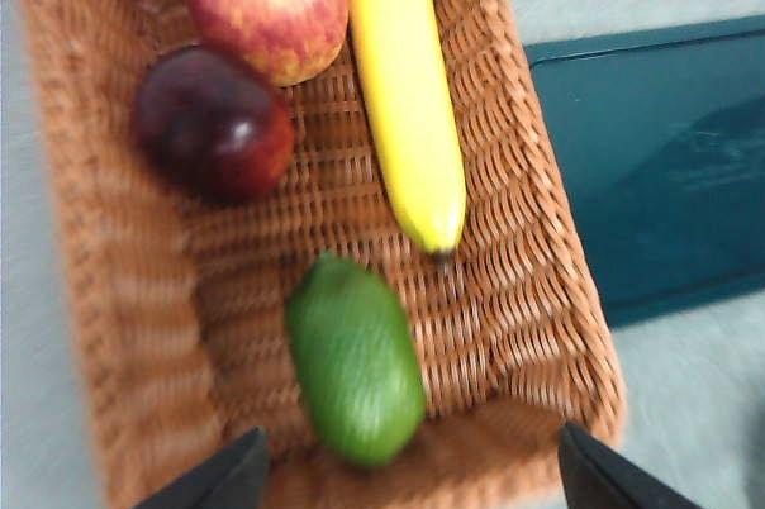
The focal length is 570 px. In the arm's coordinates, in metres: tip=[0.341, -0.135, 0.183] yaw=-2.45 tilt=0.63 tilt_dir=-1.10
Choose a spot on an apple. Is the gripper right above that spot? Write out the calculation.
Apple: at (274, 27)
Spot straight below the gripper: (376, 448)
Gap right in the picture ≈ -0.045 m
Gap up in the picture ≈ 0.166 m
Picture right, in the arm's axes = (cos(yaw), sin(yaw)) = (cos(-2.45), sin(-2.45)) = (-0.770, -0.638)
Picture up, in the arm's axes = (-sin(yaw), cos(yaw)) = (0.638, -0.770)
Move = gap right · picture right + gap up · picture up = -0.045 · (-0.770, -0.638) + 0.166 · (0.638, -0.770) = (0.141, -0.099) m
Target = tip + move = (0.341, -0.135) + (0.141, -0.099) = (0.482, -0.234) m
Distance to move = √(0.141² + (-0.099)²) = 0.172 m
Lined up (within 0.02 m)? 0.172 ≥ 0.02, so no
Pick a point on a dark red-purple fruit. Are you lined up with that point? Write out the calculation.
Dark red-purple fruit: at (208, 122)
Spot straight below the gripper: (376, 448)
Gap right in the picture ≈ -0.067 m
Gap up in the picture ≈ 0.121 m
Picture right, in the arm's axes = (cos(yaw), sin(yaw)) = (cos(-2.45), sin(-2.45)) = (-0.770, -0.638)
Picture up, in the arm's axes = (-sin(yaw), cos(yaw)) = (0.638, -0.770)
Move = gap right · picture right + gap up · picture up = -0.067 · (-0.770, -0.638) + 0.121 · (0.638, -0.770) = (0.129, -0.050) m
Target = tip + move = (0.341, -0.135) + (0.129, -0.050) = (0.470, -0.185) m
Distance to move = √(0.129² + (-0.050)²) = 0.138 m
Lined up (within 0.02 m)? 0.138 ≥ 0.02, so no
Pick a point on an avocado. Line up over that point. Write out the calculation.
Avocado: at (355, 360)
Spot straight below the gripper: (376, 448)
Gap right in the picture ≈ -0.009 m
Gap up in the picture ≈ 0.032 m
Picture right, in the arm's axes = (cos(yaw), sin(yaw)) = (cos(-2.45), sin(-2.45)) = (-0.770, -0.638)
Picture up, in the arm's axes = (-sin(yaw), cos(yaw)) = (0.638, -0.770)
Move = gap right · picture right + gap up · picture up = -0.009 · (-0.770, -0.638) + 0.032 · (0.638, -0.770) = (0.027, -0.019) m
Target = tip + move = (0.341, -0.135) + (0.027, -0.019) = (0.368, -0.154) m
Distance to move = √(0.027² + (-0.019)²) = 0.033 m
Lined up before the move (within 0.02 m)? 0.033 ≥ 0.02, so no
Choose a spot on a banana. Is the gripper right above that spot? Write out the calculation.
Banana: at (408, 114)
Spot straight below the gripper: (376, 448)
Gap right in the picture ≈ 0.013 m
Gap up in the picture ≈ 0.145 m
Picture right, in the arm's axes = (cos(yaw), sin(yaw)) = (cos(-2.45), sin(-2.45)) = (-0.770, -0.638)
Picture up, in the arm's axes = (-sin(yaw), cos(yaw)) = (0.638, -0.770)
Move = gap right · picture right + gap up · picture up = 0.013 · (-0.770, -0.638) + 0.145 · (0.638, -0.770) = (0.082, -0.120) m
Target = tip + move = (0.341, -0.135) + (0.082, -0.120) = (0.423, -0.255) m
Distance to move = √(0.082² + (-0.120)²) = 0.145 m
Lined up (within 0.02 m)? 0.145 ≥ 0.02, so no
